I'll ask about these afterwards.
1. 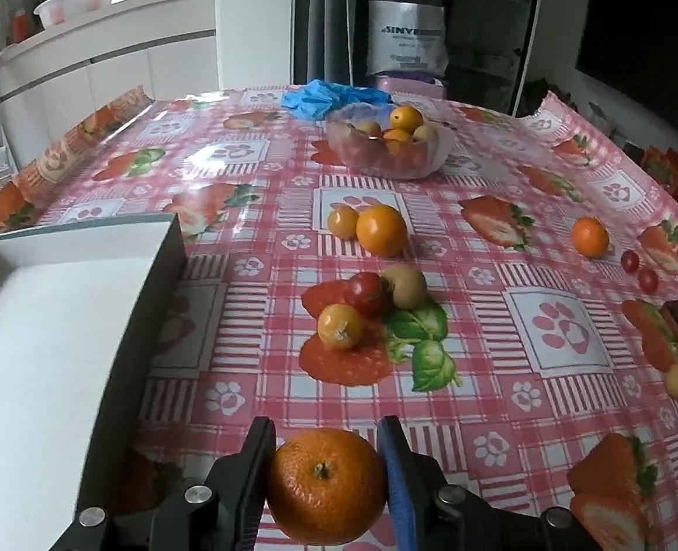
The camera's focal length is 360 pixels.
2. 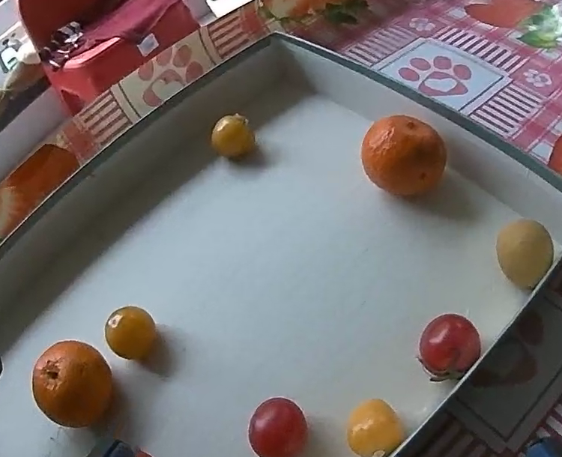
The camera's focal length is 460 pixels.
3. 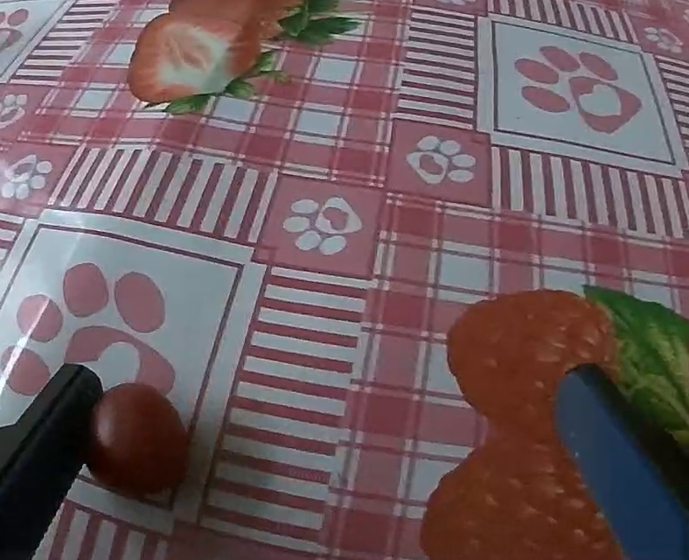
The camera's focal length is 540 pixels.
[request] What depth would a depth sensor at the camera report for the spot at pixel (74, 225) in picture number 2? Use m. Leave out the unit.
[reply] 0.245
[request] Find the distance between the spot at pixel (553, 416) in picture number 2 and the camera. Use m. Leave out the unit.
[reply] 0.143
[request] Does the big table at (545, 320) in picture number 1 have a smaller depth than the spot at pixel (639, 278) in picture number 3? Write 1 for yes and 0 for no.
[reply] 0
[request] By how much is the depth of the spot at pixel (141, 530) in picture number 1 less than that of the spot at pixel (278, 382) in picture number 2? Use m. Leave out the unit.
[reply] 0.119
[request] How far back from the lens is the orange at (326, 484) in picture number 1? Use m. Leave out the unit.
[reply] 0.083
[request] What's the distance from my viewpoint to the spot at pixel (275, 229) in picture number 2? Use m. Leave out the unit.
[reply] 0.219
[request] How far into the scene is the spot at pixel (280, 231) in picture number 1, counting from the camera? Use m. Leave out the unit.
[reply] 0.257
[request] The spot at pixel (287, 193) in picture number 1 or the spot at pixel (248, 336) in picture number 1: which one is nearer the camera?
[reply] spot at pixel (248, 336) in picture number 1
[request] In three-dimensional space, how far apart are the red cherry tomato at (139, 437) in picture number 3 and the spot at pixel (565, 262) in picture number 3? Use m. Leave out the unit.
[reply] 0.109
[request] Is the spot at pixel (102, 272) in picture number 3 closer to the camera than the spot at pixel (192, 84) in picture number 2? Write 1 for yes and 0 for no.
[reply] 1
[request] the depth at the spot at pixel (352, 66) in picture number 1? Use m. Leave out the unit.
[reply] 1.139
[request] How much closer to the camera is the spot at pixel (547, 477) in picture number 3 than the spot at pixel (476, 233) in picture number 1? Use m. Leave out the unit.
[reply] 0.170
